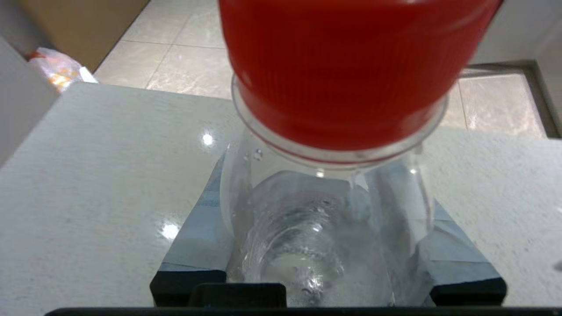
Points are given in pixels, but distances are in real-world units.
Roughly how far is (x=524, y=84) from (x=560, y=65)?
6.57 inches

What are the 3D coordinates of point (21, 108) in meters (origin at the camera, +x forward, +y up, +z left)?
(1.212, 0.221, 1.120)

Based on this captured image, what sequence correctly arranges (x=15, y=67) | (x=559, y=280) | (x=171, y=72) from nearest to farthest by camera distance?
(x=559, y=280), (x=15, y=67), (x=171, y=72)

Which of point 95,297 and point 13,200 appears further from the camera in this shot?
point 13,200

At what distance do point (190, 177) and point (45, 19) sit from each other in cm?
152.7

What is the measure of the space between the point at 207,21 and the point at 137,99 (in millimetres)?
1724

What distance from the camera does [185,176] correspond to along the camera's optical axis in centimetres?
40.1

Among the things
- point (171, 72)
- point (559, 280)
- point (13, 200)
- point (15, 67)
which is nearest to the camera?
point (559, 280)

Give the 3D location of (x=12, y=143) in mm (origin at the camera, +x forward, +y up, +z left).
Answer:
(1187, 66, 1136)

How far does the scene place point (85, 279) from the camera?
330 mm

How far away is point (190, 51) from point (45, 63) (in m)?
0.75

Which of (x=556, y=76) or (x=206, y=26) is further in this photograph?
(x=206, y=26)

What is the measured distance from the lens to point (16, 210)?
382mm

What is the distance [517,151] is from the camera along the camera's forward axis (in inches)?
15.41

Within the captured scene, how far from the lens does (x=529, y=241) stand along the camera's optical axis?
12.95 inches

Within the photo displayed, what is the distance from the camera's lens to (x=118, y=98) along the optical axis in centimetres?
49.0

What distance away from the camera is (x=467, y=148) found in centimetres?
40.0

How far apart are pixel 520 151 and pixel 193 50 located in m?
1.78

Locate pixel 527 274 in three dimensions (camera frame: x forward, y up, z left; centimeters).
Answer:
(31.0, -12.8, -27.3)

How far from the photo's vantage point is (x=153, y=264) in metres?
0.34

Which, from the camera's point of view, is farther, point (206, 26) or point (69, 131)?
point (206, 26)

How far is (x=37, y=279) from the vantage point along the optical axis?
0.33 metres

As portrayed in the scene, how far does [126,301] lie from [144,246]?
67mm
